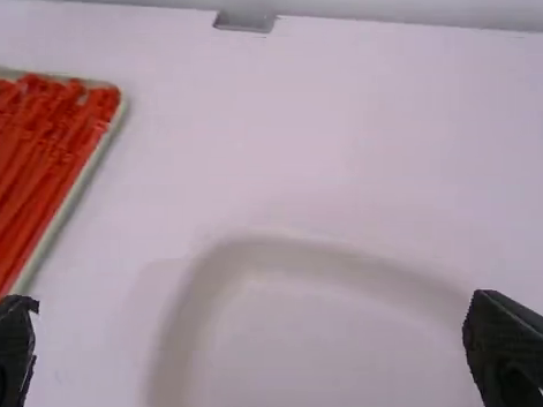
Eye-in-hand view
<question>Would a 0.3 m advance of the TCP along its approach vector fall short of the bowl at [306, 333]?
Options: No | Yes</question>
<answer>No</answer>
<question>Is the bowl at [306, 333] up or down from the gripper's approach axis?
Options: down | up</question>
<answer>down</answer>
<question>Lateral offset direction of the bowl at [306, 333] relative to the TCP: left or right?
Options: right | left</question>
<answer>right</answer>
